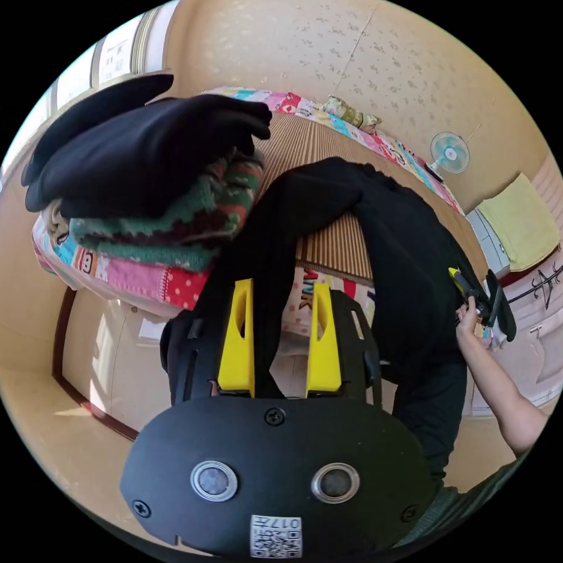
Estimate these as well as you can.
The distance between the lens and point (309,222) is 0.298 metres.
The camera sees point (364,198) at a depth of 0.393 metres.
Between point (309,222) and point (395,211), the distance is 0.359 metres.
